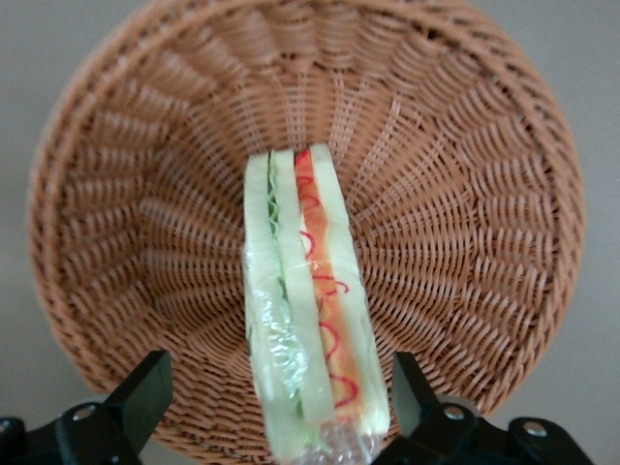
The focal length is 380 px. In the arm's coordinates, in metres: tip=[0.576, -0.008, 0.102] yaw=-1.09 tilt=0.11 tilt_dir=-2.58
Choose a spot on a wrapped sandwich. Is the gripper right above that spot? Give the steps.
Wrapped sandwich: pixel (302, 290)
Spot straight below the gripper: (284, 357)
Error right in the picture ~ 0.008 m
Error up in the picture ~ 0.030 m
Picture right, in the arm's axes = (cos(yaw), sin(yaw)) = (cos(-1.09), sin(-1.09)) = (0.462, -0.887)
Picture up, in the arm's axes = (-sin(yaw), cos(yaw)) = (0.887, 0.462)
Move = error right * picture right + error up * picture up = 0.008 * (0.462, -0.887) + 0.030 * (0.887, 0.462) = (0.030, 0.007) m
New position = tip + move = (0.576, -0.008) + (0.030, 0.007) = (0.606, -0.001) m
Distance to move = sqrt(0.030**2 + 0.007**2) = 0.031 m
Lined up (within 0.02 m)? 0.031 >= 0.02, so no
